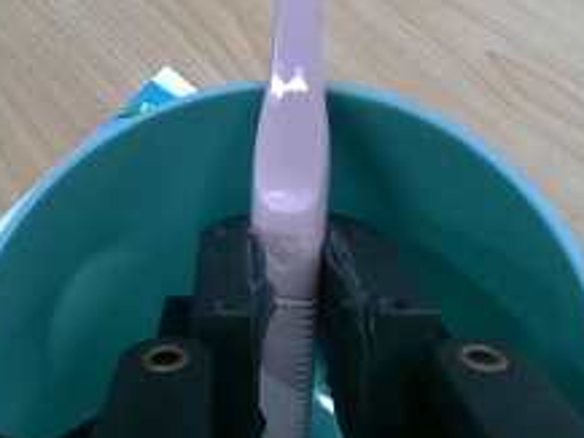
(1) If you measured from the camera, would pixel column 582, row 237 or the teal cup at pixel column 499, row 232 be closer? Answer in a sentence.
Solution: Out of pixel column 582, row 237 and the teal cup at pixel column 499, row 232, closest to the camera is the teal cup at pixel column 499, row 232.
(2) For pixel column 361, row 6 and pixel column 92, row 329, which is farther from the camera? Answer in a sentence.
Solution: Between pixel column 361, row 6 and pixel column 92, row 329, the greater distance from the camera belongs to pixel column 361, row 6.
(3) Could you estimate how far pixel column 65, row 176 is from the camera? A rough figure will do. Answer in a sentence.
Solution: In this image, the depth of pixel column 65, row 176 is roughly 9 centimetres.
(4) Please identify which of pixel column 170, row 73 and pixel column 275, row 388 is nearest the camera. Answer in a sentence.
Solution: Comparing pixel column 170, row 73 and pixel column 275, row 388, the smaller distance from the camera belongs to pixel column 275, row 388.
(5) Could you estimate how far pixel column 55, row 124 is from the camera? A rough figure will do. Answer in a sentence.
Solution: Measured from the camera, pixel column 55, row 124 is 23 centimetres away.
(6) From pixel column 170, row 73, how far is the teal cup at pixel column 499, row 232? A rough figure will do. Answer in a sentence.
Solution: As the crow flies, pixel column 170, row 73 to the teal cup at pixel column 499, row 232 is 16 centimetres.
